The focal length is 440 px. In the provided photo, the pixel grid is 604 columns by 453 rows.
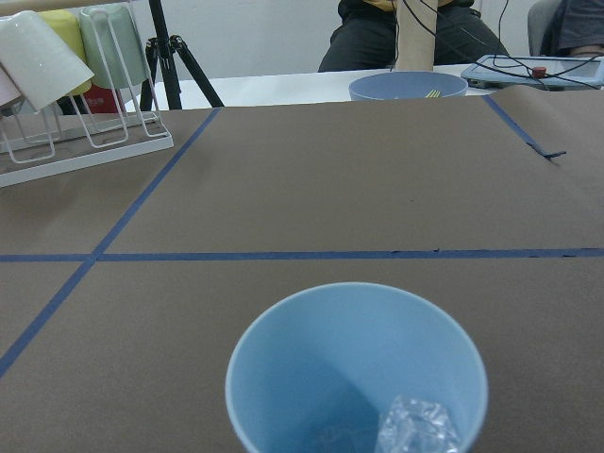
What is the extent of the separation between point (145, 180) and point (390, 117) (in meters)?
0.323

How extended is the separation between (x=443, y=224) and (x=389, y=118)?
274 mm

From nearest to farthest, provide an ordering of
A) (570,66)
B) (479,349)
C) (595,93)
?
1. (479,349)
2. (595,93)
3. (570,66)

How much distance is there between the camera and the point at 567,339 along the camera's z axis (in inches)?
9.64

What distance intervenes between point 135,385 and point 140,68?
437 mm

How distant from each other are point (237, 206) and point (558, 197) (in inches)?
11.12

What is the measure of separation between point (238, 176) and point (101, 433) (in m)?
0.295

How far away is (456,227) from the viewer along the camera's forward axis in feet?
1.145

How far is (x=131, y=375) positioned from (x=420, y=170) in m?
0.325

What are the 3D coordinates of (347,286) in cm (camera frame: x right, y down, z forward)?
(1.8, 2.3, 17.9)

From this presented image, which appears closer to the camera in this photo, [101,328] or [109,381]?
[109,381]

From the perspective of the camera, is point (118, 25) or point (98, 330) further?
point (118, 25)

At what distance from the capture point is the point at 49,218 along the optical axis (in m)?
0.415

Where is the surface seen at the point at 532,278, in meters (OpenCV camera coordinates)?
(0.152, 0.033, 0.290)

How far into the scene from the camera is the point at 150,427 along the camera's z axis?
21.8cm

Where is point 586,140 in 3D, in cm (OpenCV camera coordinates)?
(31.0, -9.7, 47.8)

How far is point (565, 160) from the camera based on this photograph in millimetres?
439

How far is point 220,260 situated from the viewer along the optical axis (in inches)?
13.25

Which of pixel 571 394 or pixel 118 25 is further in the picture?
pixel 118 25

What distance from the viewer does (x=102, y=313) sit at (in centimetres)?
29.3

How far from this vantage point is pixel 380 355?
0.622 ft

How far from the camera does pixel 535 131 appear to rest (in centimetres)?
51.0

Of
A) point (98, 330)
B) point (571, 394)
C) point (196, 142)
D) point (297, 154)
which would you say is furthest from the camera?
point (196, 142)
